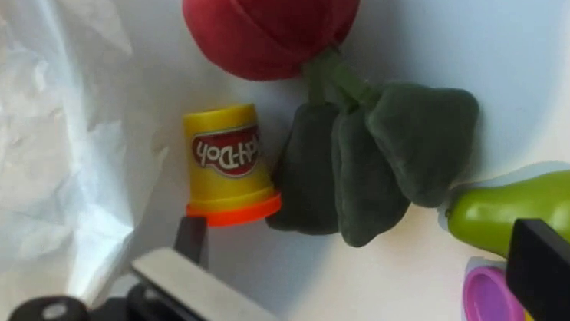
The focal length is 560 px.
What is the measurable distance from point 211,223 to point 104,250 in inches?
2.28

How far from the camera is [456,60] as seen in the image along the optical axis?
31.4 centimetres

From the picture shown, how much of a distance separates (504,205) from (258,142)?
5.46 inches

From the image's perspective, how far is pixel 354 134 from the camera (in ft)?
0.926

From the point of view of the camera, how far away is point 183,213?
0.325m

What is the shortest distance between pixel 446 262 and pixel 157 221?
176 millimetres

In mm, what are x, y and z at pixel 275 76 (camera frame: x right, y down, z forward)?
(-5, -39, 262)

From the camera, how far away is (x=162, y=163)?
0.309 meters

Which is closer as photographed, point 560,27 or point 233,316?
point 233,316

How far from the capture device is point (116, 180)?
0.235 m

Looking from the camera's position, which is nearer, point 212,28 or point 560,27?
point 212,28

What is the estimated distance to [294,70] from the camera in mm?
259

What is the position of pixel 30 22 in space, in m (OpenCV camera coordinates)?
(-0.106, -0.057, 0.228)

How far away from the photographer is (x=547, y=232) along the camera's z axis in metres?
0.154

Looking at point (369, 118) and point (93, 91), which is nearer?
point (93, 91)

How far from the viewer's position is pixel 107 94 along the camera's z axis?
0.234m

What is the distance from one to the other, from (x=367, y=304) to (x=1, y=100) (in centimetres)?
23.9
